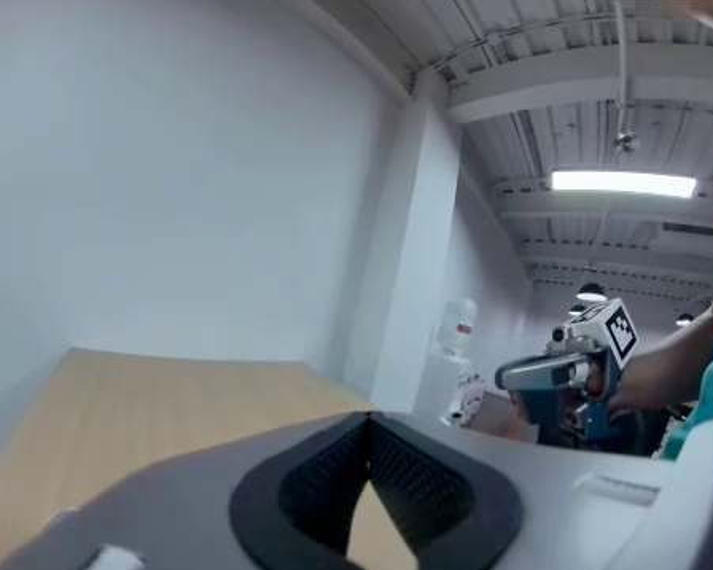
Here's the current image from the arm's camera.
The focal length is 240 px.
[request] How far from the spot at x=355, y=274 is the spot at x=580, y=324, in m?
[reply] 1.218 meters
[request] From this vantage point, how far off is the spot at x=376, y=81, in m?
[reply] 1.351 meters
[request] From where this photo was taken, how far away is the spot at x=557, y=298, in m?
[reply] 4.337 meters
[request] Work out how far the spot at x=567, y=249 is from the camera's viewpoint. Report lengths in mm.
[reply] 3558 millimeters
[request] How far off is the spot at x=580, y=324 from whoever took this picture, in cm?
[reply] 22.4 centimeters
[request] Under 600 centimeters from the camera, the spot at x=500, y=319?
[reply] yes
